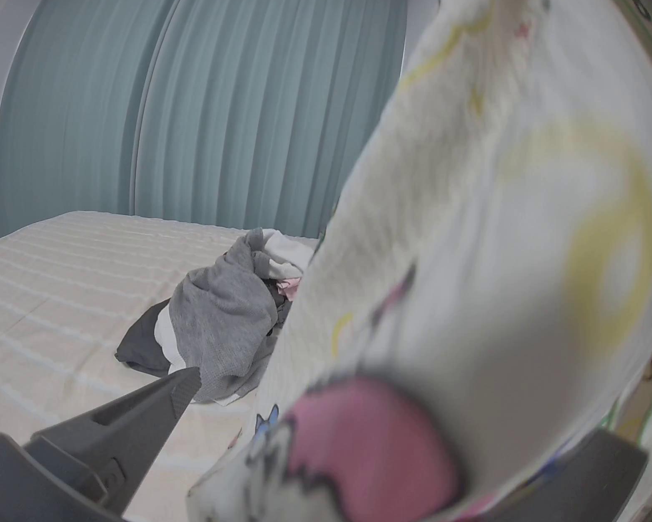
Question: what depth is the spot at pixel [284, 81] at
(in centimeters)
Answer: ~113.1 cm

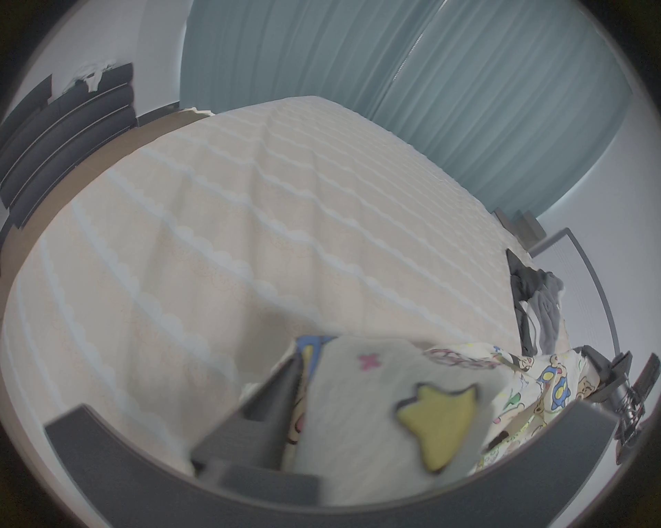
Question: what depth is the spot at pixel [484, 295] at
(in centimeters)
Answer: ~32.6 cm

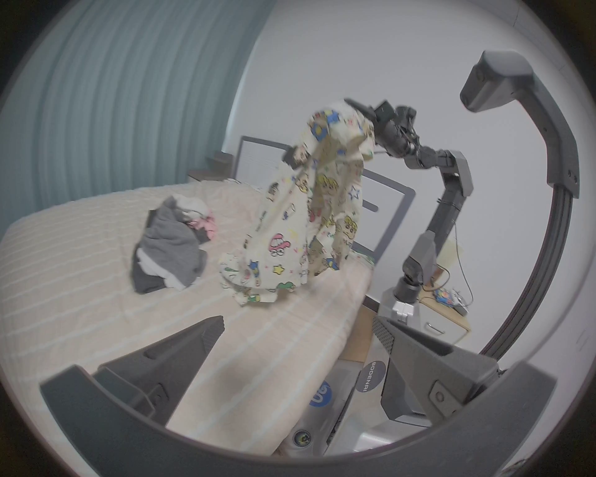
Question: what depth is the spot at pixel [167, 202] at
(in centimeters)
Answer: ~46.3 cm

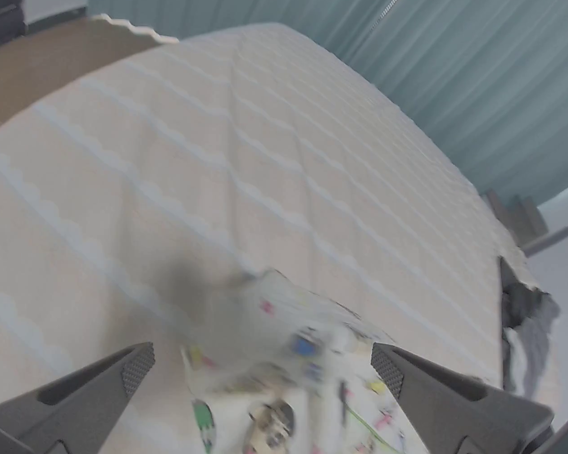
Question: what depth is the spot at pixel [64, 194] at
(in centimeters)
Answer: ~14.6 cm

